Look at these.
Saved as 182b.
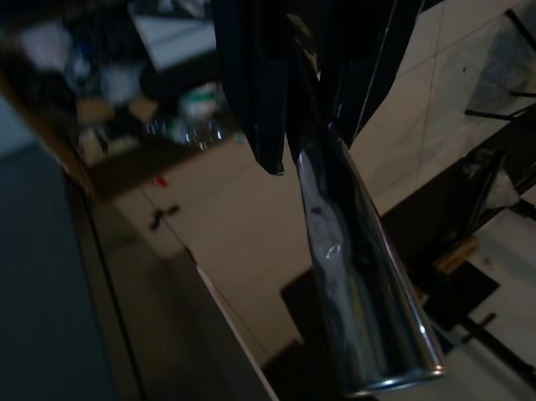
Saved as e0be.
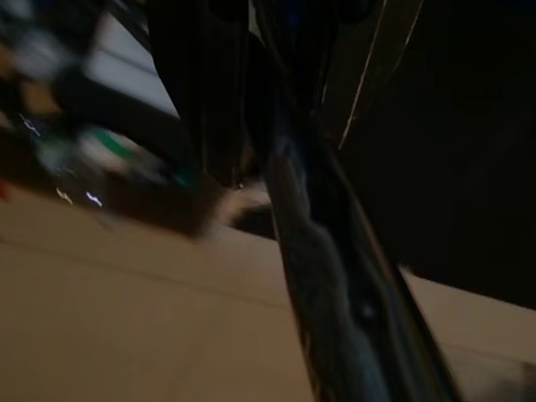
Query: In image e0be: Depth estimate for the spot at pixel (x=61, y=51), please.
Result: 52.7 cm
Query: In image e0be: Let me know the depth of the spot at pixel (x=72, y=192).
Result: 57.7 cm
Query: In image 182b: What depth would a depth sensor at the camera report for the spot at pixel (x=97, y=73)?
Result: 50.0 cm
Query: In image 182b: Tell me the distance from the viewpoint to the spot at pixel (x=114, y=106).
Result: 53.2 cm
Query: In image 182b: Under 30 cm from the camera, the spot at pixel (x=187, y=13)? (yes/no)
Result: No
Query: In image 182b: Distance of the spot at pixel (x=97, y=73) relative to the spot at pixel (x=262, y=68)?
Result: 53.3 cm
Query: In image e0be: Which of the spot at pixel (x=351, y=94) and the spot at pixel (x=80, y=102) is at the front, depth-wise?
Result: The spot at pixel (x=351, y=94)
